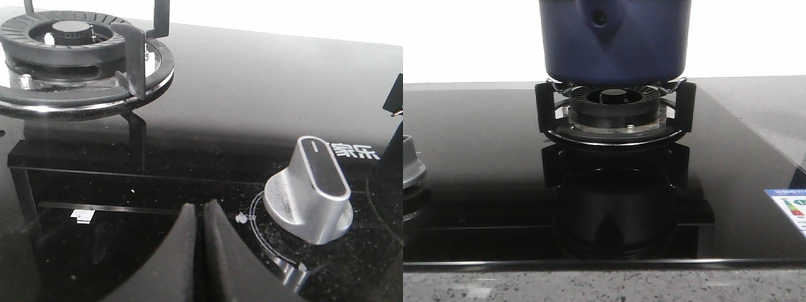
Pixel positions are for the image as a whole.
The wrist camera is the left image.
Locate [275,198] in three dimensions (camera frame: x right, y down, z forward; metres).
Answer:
(0.038, 0.032, 0.161)

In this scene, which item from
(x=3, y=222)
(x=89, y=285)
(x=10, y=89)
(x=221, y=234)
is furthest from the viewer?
(x=10, y=89)

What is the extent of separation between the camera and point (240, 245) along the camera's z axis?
0.247 feet

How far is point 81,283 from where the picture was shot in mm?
132

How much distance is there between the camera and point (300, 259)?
0.501 ft

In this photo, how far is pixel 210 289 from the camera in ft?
0.244

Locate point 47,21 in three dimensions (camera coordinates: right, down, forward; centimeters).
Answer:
(-15.5, -11.8, 31.5)

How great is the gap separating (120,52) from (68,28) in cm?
5.9

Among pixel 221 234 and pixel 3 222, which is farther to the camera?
pixel 3 222

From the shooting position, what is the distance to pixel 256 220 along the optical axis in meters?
0.170

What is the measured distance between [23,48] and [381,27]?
583 mm

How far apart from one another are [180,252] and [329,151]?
11.0 centimetres

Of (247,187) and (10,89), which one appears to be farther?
(10,89)

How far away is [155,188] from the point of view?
7.31 inches

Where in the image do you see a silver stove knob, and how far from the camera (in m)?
[310, 192], 0.140 m

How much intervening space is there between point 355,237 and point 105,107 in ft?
0.634

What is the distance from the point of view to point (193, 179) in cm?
19.5

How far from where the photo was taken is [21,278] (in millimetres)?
132
